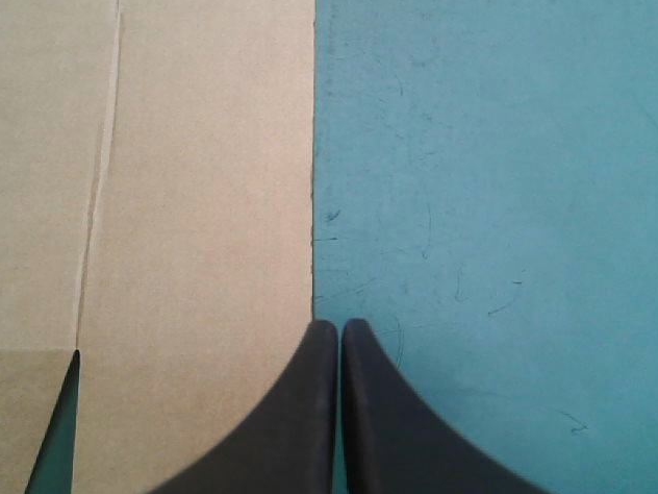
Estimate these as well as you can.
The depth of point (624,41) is 254mm.
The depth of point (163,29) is 258mm.
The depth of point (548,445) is 220mm.
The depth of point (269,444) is 73mm.
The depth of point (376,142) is 247mm.
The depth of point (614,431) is 220mm.
